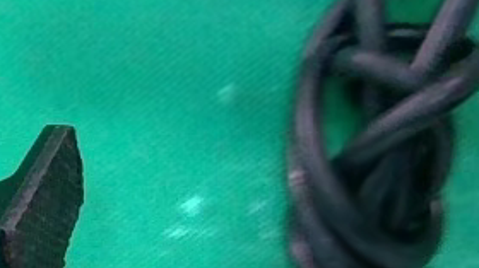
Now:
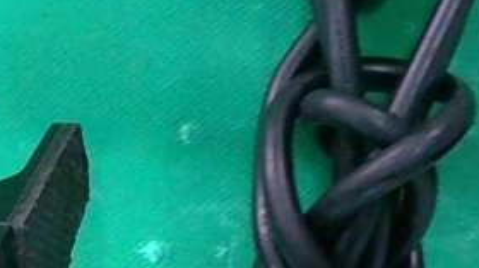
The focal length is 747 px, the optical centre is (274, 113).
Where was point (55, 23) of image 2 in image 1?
out of view
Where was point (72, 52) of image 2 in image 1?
[117, 19]
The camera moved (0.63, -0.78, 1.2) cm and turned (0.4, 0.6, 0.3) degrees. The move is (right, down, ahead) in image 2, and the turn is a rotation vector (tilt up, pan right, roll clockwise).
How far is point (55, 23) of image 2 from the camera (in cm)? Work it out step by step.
In image 1: out of view, so can't triangulate
Depth by eye ≈ 18.0 cm
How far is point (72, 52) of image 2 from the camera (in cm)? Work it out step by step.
In image 1: (117, 19)
Lens distortion: small
Without the rotation = (117, 19) rotated by (-0.4, -0.6, -0.3) degrees = (108, 25)
Parallax in x = 108 - 72 = 36 px
Pixels from centre = 108 - 274 = -166 px
Depth = (focal length * move right - pixels from centre * move ahead) / parallax = (747 * 0.63 - (-166) * 1.2) / 36 = (470.61 - (-199.2)) / 36 = 669.81 / 36 = 18.6 cm
